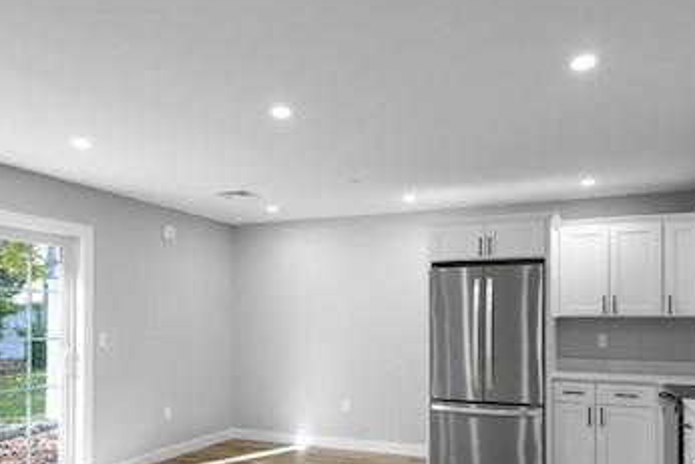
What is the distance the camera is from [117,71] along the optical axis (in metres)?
2.75

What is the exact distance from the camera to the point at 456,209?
5933mm

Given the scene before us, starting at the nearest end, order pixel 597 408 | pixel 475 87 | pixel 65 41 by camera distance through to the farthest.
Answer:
pixel 65 41, pixel 475 87, pixel 597 408

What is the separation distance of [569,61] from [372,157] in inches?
66.8

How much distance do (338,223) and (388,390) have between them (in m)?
1.91

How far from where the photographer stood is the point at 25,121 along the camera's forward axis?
339 cm

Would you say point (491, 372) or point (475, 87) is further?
point (491, 372)

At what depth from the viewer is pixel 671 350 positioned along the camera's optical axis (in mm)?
4810

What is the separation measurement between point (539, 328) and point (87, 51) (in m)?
3.73

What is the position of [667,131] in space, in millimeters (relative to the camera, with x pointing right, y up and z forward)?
(1946, 585, 3503)

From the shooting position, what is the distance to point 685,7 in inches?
86.2

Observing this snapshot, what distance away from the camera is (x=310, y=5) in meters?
2.21

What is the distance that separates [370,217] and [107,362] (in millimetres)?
3003

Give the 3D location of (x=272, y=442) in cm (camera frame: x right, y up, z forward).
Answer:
(-87, -245, 624)

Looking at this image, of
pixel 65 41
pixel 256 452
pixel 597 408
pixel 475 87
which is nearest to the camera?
pixel 65 41

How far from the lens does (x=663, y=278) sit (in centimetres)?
459

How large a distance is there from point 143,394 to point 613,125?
4570 millimetres

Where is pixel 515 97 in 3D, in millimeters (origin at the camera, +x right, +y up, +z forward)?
(872, 674, 3025)

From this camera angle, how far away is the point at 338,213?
20.2 ft

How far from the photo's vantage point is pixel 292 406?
627cm

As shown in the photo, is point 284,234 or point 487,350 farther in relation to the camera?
point 284,234

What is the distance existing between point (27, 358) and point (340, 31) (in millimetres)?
3740

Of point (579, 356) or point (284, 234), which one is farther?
point (284, 234)
